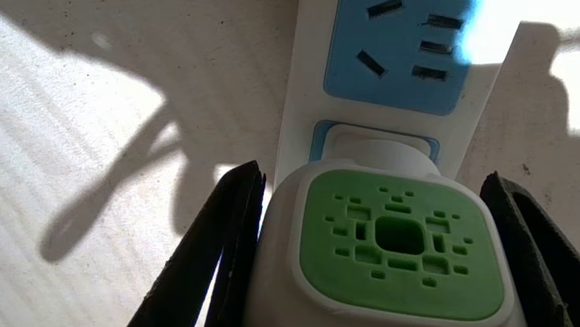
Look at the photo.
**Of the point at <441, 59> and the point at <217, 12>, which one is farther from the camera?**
the point at <217, 12>

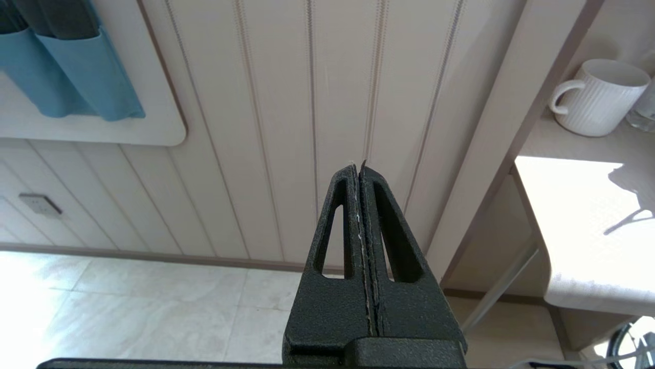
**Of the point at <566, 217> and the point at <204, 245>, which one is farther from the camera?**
the point at <204, 245>

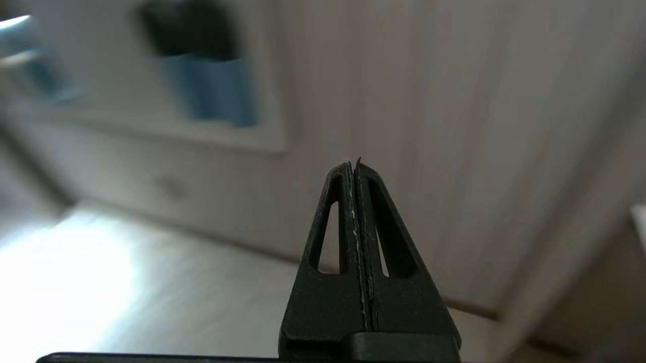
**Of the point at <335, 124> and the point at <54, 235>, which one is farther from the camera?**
the point at <54, 235>

